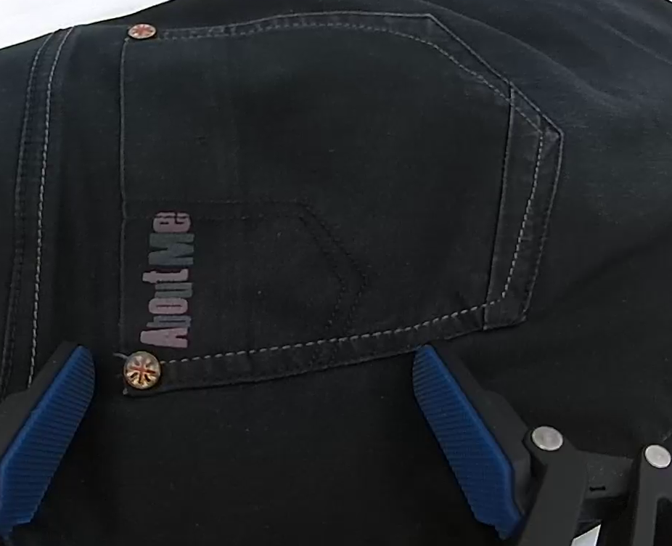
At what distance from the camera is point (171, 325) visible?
0.140 metres

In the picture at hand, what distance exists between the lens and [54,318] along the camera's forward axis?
133mm

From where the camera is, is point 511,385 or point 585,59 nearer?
point 511,385

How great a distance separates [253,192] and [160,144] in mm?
43

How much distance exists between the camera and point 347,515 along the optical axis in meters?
0.121

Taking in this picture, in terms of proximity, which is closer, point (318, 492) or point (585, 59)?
point (318, 492)

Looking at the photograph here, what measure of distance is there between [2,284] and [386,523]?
15.6 cm

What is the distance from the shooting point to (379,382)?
139 millimetres

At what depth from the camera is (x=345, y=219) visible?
0.526 ft

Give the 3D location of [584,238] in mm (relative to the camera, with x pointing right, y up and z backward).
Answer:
(99, 11, -158)

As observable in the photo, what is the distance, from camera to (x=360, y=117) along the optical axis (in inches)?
6.75

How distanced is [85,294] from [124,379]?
34 millimetres

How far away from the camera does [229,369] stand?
0.137 m

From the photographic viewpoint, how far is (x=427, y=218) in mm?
162

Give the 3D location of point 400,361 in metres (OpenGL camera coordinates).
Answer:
(0.021, -0.028, -0.142)

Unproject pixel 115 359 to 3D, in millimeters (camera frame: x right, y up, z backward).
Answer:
(-71, -30, -133)

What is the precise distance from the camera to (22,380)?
0.399 feet

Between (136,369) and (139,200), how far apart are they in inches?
2.47

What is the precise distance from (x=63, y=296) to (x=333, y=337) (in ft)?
0.311

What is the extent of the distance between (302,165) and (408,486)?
0.388 feet
